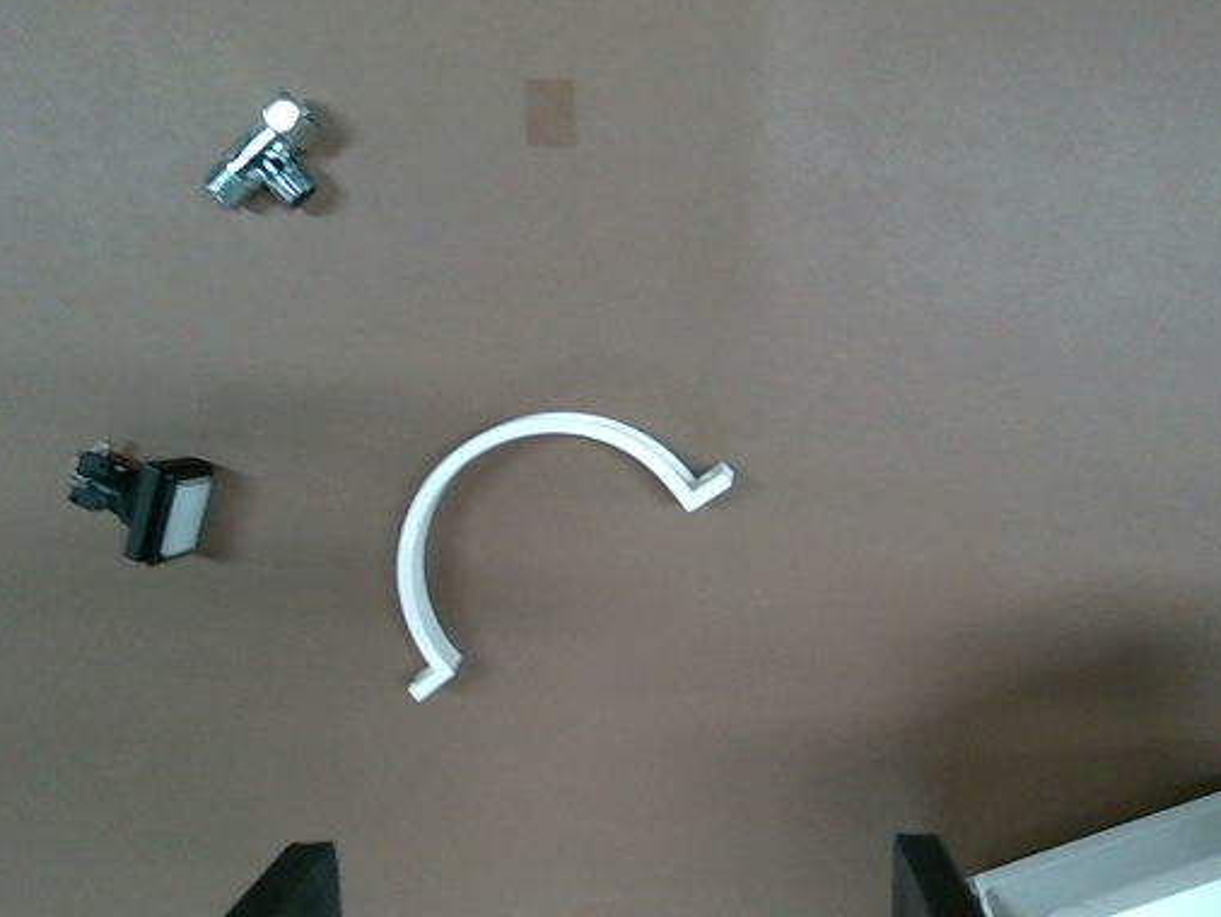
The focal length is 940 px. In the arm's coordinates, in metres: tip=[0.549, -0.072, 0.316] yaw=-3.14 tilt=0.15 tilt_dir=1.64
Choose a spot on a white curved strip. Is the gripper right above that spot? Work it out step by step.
White curved strip: at (691, 491)
Where the gripper would land: (653, 478)
Offset right in the image ≈ 0.019 m
Offset up in the image ≈ -0.002 m
Image right, in the arm's axes = (cos(yaw), sin(yaw)) = (cos(-3.14), sin(-3.14)) = (-1.000, -0.002)
Image up, in the arm's axes = (-sin(yaw), cos(yaw)) = (0.002, -1.000)
Move = offset right · image right + offset up · image up = 0.019 · (-1.000, -0.002) + (-0.002) · (0.002, -1.000) = (-0.019, 0.002) m
New position = tip + move = (0.549, -0.072) + (-0.019, 0.002) = (0.530, -0.070) m
Distance to move = √((-0.019)² + 0.002²) = 0.019 m
Lined up (within 0.02 m)? 0.019 < 0.02, so yes
